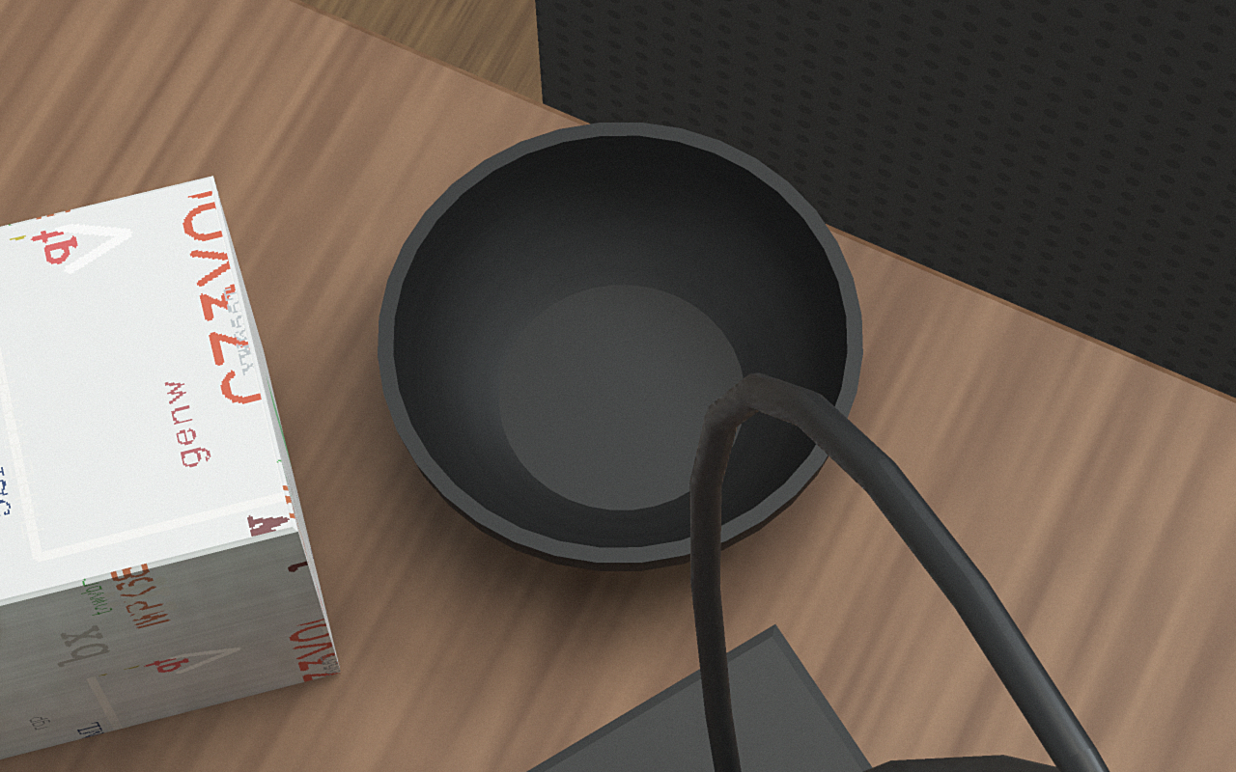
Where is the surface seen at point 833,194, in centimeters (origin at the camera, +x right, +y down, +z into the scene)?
(8.1, -7.2, 115.1)

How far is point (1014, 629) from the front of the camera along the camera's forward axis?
0.267 metres

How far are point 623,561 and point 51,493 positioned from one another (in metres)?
0.107

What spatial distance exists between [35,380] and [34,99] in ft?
0.418

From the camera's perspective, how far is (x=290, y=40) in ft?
2.127

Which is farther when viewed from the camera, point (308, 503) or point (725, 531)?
point (308, 503)

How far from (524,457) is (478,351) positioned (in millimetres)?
24

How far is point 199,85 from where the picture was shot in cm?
64.4

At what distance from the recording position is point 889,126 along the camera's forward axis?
3.564 ft

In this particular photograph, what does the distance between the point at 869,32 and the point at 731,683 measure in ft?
1.956

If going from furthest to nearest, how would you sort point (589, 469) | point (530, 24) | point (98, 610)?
point (530, 24) → point (589, 469) → point (98, 610)

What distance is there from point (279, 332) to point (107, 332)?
0.286 feet

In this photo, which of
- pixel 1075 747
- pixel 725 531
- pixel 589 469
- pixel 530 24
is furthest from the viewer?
pixel 530 24

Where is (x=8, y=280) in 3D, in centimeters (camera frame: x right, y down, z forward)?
(-10.7, -1.9, 54.0)

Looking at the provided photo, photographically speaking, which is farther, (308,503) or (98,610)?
(308,503)

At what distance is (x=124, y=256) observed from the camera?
0.542 meters

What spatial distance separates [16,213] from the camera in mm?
632

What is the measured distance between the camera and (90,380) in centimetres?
53.2

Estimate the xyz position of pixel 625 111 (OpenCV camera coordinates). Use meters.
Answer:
(0.003, -0.105, 1.171)

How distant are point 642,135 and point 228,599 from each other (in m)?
0.129

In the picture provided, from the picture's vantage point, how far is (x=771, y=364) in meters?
0.608

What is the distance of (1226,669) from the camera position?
58.9cm
